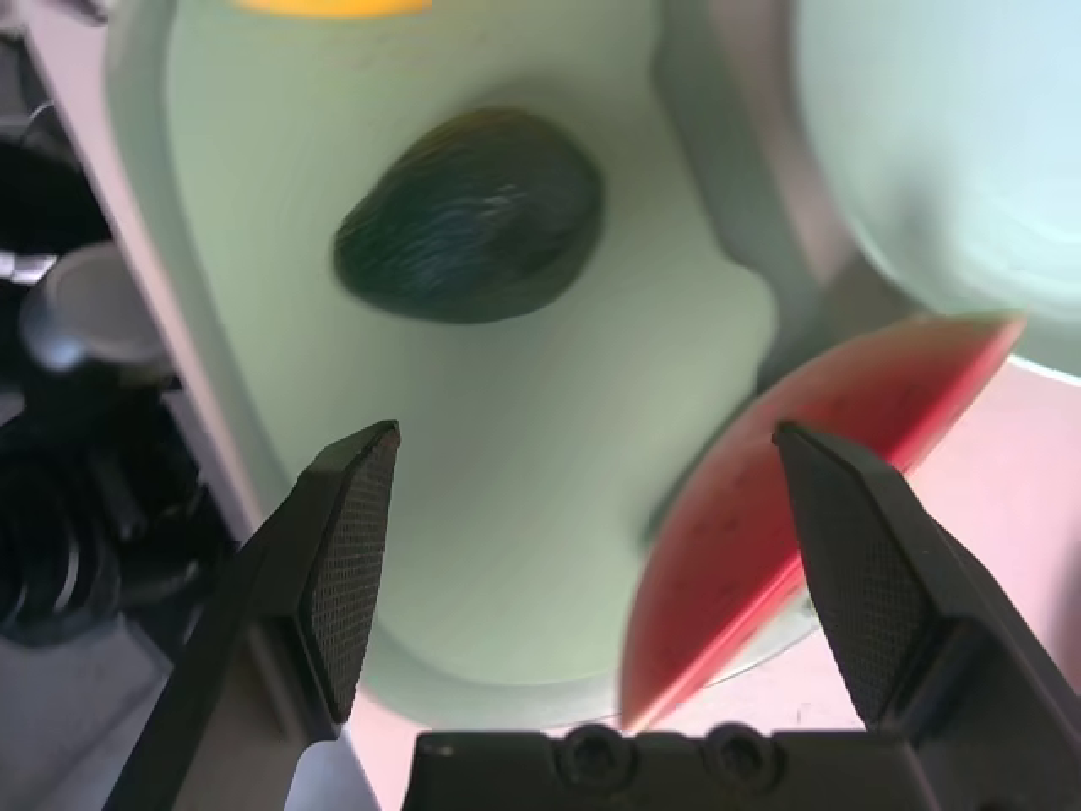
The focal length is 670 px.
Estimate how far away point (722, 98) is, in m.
0.204
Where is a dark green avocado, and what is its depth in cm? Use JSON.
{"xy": [478, 227], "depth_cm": 18.0}
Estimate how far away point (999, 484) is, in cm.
19.8
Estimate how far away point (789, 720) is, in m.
0.225
